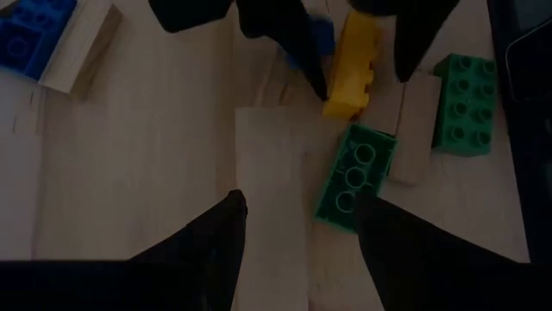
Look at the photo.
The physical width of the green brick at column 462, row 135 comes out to 3.5 cm.
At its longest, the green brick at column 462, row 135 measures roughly 6.6 cm.
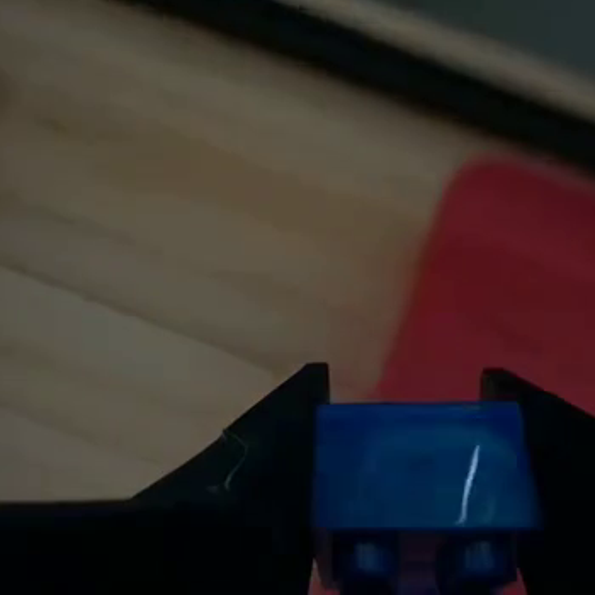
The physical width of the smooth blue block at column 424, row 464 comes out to 1.6 cm.
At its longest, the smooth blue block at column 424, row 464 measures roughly 2.8 cm.
